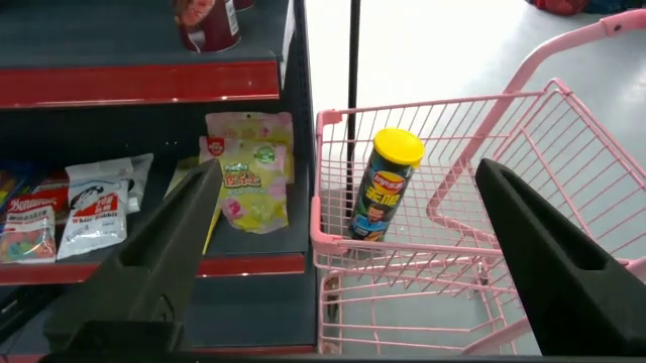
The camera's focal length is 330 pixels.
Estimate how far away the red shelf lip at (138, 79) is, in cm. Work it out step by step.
Physical size ≈ 4.0 cm
Edges: (138, 66), (140, 103)
Size in pixels = √((140 - 138)² + (103 - 66)²) = 37 px
Distance from the camera = focal length · physical size / size in pixels = 330 · 4.0 / 37 = 35.7 cm
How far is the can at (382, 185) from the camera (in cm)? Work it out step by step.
Physical size ≈ 6.2 cm
Edges: (362, 179), (404, 192)
Size in pixels = √((404 - 362)² + (192 - 179)²) = 44 px
Distance from the camera = focal length · physical size / size in pixels = 330 · 6.2 / 44 = 46.5 cm
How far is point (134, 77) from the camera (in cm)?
36.7
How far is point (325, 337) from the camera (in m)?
0.94
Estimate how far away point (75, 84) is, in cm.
36.9
